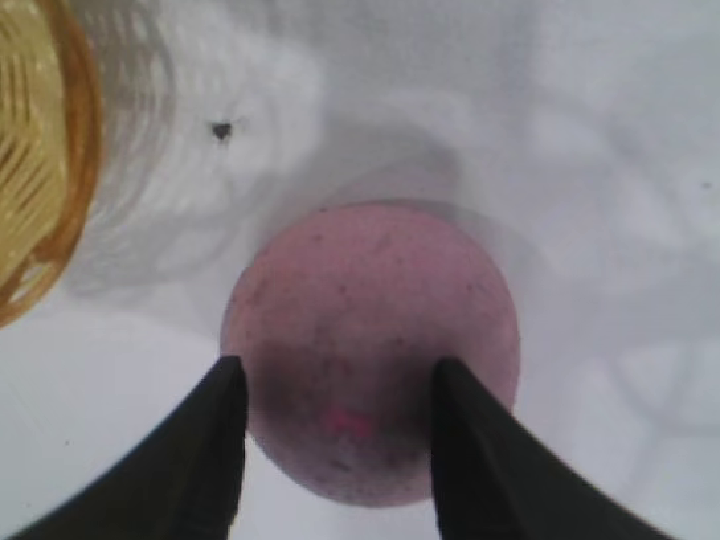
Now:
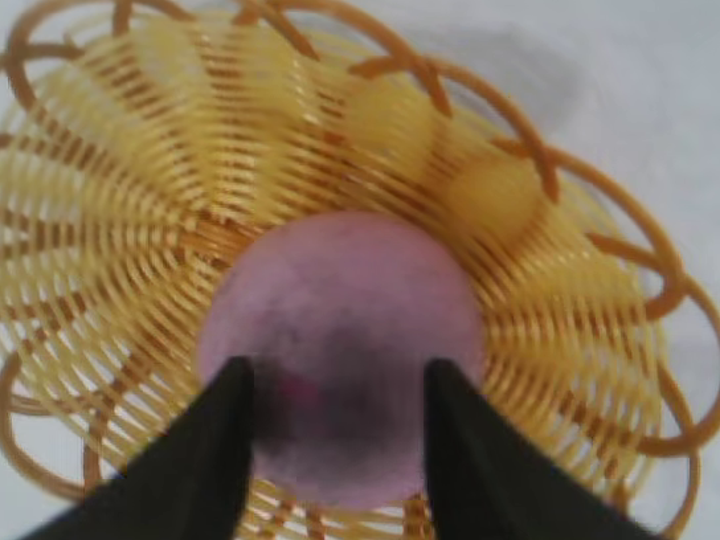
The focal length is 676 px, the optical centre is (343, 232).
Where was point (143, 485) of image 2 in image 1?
on the gripper
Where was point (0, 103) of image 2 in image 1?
out of view
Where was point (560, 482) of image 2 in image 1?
on the gripper
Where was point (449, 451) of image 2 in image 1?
on the gripper
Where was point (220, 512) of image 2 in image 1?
on the gripper
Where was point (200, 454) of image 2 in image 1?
on the gripper
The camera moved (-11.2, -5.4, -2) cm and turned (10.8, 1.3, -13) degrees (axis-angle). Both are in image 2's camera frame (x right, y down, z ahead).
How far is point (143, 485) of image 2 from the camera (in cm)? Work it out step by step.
In image 1: it moves with the camera, so can't triangulate
Depth ≈ 8.0 cm
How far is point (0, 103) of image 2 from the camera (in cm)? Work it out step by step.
In image 1: out of view, so can't triangulate
Depth ≈ 18.9 cm
